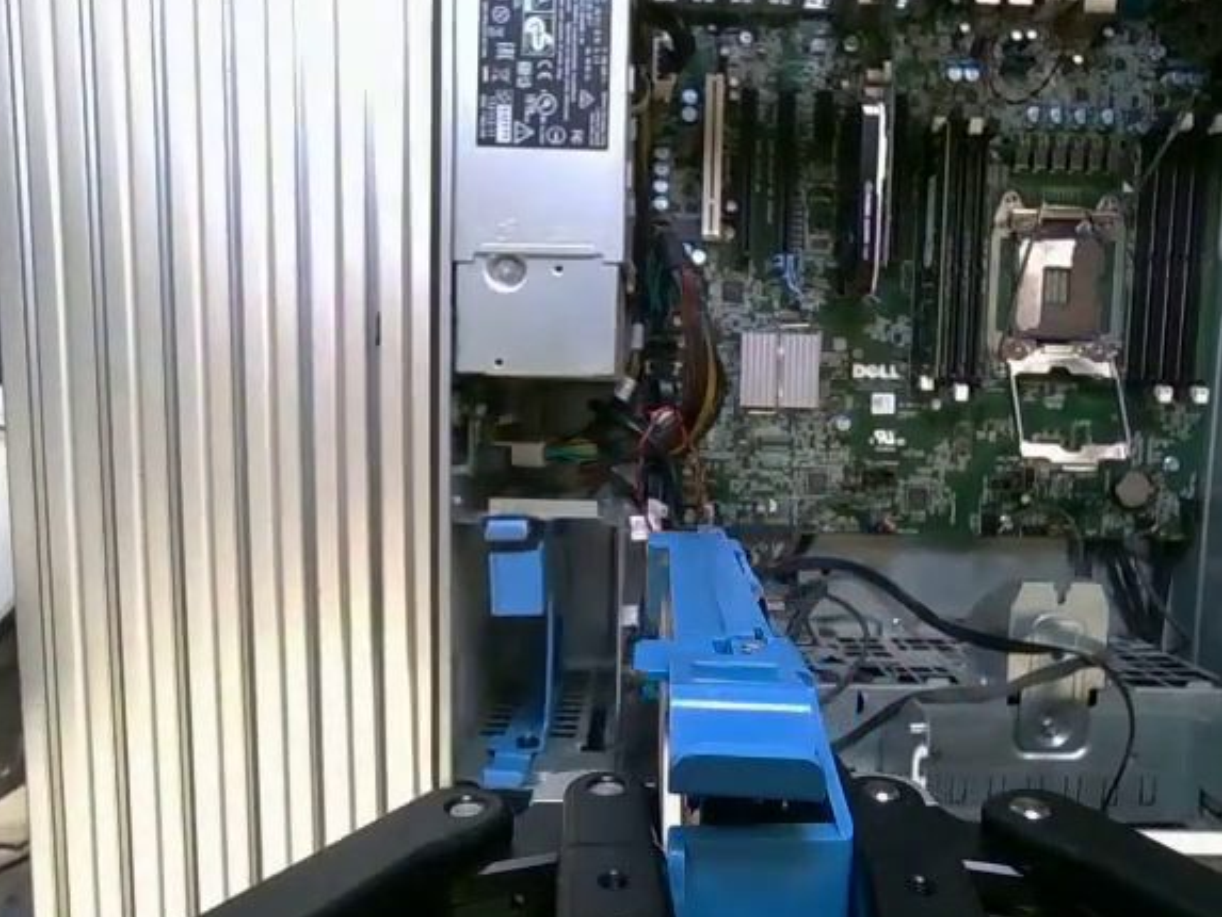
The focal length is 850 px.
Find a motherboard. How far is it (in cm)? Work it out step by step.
Pixel: (943, 218)
Endpoints: (937, 11), (937, 534)
Span in pixels = 534 − 11 = 523 px
Real span ≈ 29.5 cm
Distance from the camera = focal length × real span ÷ span in pixels = 850 × 29.5 ÷ 523 = 47.9 cm
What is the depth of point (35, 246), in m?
0.514
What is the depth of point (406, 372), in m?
0.517
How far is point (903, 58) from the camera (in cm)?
46.9
